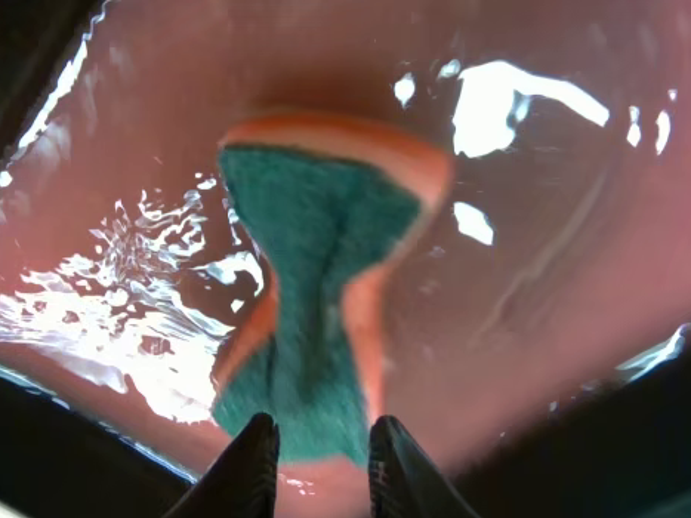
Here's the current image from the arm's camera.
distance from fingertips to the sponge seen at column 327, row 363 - 0.024 m.
